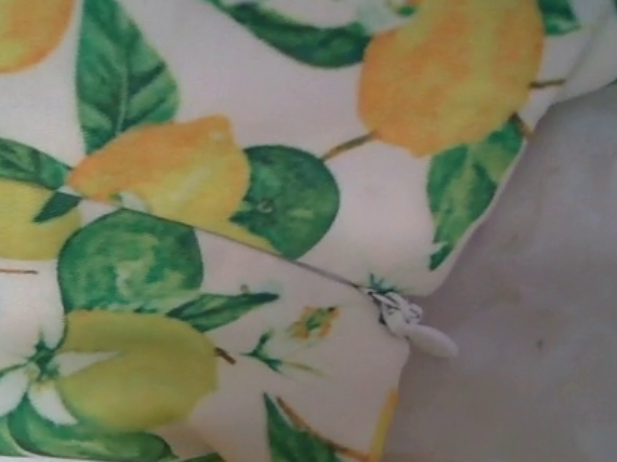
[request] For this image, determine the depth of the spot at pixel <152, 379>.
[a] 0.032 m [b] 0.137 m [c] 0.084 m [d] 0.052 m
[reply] c
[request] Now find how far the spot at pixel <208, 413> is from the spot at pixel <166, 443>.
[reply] 0.009 m
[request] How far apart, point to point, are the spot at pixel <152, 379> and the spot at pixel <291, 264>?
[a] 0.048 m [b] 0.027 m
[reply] b
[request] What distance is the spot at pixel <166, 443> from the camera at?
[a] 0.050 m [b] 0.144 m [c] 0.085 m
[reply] c
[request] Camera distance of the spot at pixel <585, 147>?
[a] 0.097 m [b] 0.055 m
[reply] a
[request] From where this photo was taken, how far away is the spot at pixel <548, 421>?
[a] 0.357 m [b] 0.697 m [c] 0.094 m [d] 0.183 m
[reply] c
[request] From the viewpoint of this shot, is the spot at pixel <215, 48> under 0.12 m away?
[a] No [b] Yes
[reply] b
